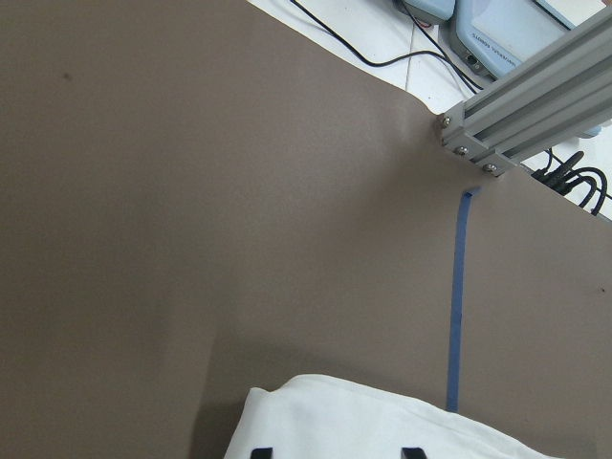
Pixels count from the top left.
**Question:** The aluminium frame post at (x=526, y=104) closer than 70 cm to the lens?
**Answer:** yep

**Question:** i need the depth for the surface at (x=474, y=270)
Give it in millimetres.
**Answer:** approx. 336 mm

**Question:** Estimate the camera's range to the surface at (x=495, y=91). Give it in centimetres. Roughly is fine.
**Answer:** approx. 32 cm

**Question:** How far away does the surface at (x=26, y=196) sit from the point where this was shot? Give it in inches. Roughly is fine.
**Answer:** approx. 8 in

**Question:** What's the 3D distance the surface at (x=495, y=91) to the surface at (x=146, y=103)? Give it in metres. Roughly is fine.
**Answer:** approx. 0.24 m

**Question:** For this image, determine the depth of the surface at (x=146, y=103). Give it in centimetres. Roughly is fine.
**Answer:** approx. 25 cm

